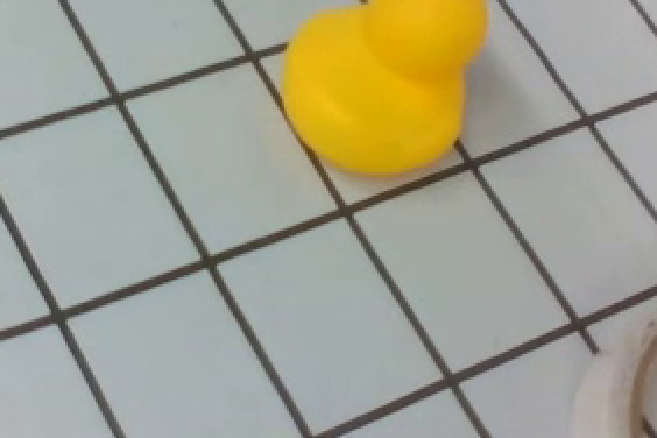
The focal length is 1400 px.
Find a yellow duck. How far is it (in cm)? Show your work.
Pixel: (373, 73)
Edge pixels: (292, 39), (461, 84)
Apparent size = √((461 − 292)² + (84 − 39)²) = 175 px
Physical size ≈ 4.5 cm
Depth = focal length × physical size / apparent size = 1400 × 4.5 / 175 = 36.0 cm
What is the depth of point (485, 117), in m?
0.39
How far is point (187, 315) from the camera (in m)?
0.34
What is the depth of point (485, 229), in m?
0.37
